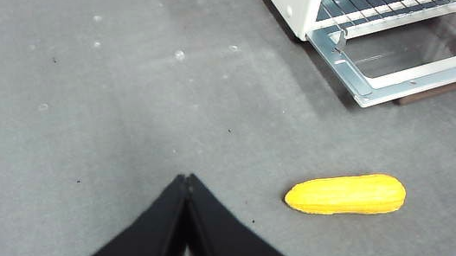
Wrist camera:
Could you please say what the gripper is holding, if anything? Nothing that can be seen
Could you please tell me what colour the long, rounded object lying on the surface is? The long, rounded object is bright yellow.
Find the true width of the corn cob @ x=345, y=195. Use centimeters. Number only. 4.4
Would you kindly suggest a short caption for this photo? Toy-like vegetable near an open oven
